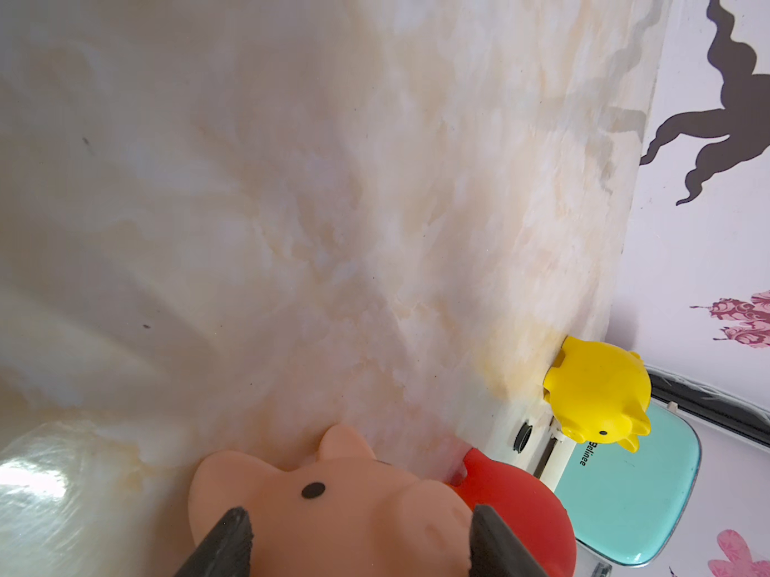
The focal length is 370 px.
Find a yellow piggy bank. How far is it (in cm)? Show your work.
Position in the image: (597, 383)
Opposite edges: (591, 440), (607, 344)
Span in pixels = √((607 − 591)² + (440 − 344)²) = 97 px
Actual span ≈ 10.9 cm
Distance from the camera = focal length × actual span / span in pixels = 370 × 10.9 / 97 = 41.6 cm
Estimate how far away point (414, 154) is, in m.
0.148
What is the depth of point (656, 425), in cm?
60.5
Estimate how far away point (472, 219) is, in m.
0.198
